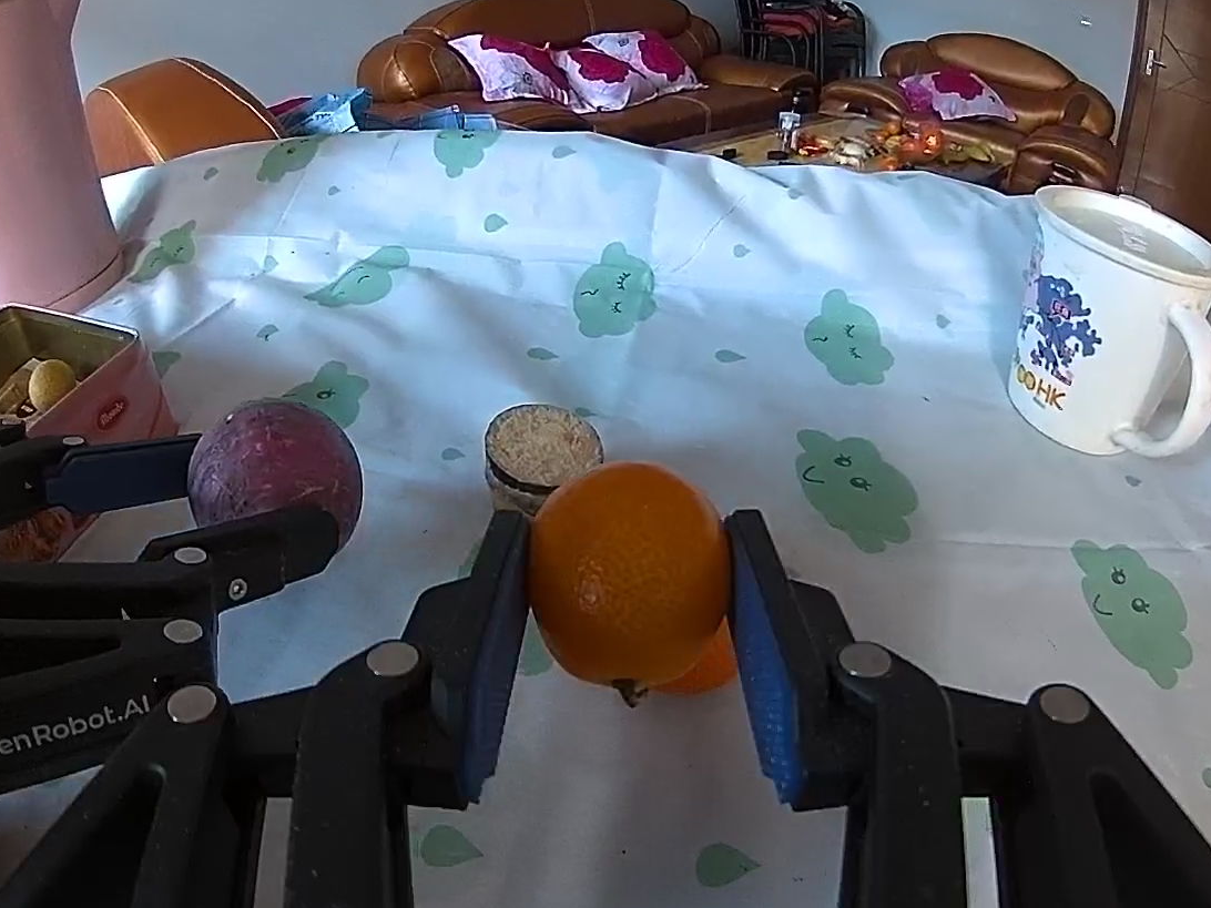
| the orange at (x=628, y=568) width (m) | 0.034 |
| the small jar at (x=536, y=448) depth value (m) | 0.200 |
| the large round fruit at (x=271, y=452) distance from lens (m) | 0.155 |
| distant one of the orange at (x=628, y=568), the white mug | white mug |
